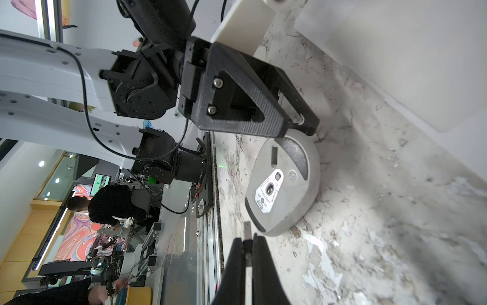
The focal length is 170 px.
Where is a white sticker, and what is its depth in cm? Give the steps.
Pixel: (266, 192)
Endpoints: (259, 208), (276, 169)
Span in pixels = √((276 - 259)² + (208 - 169)²) = 43 px
Actual span ≈ 4.2 cm
Depth = focal length × actual span / span in pixels = 170 × 4.2 / 43 = 16.6 cm
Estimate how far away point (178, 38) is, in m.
0.166
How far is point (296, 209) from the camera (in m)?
0.135
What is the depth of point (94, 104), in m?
0.202
